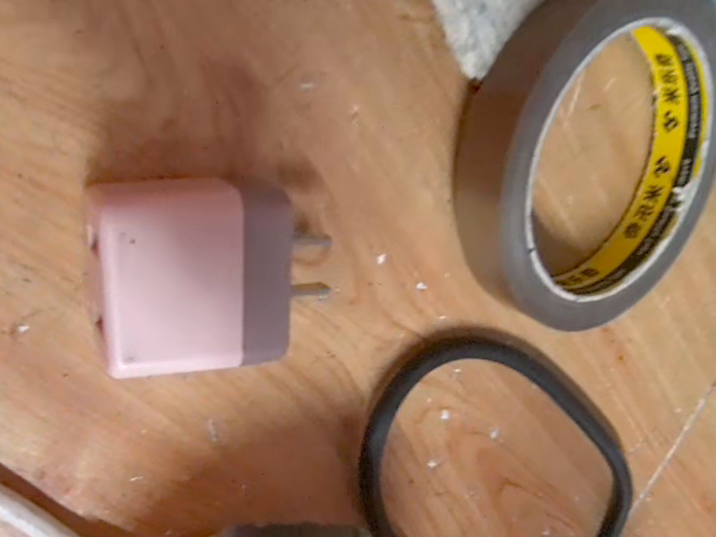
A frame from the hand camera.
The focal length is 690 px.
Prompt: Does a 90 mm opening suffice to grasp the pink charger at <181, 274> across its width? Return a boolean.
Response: True

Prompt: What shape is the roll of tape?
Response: The roll of tape is a ring with a round hole through the middle.

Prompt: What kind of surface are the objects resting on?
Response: They are resting on a light brown wooden surface with visible grain.

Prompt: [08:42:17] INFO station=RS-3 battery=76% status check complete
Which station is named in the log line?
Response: RS-3

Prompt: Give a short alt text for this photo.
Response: Pink plug adapter, tape roll and black band

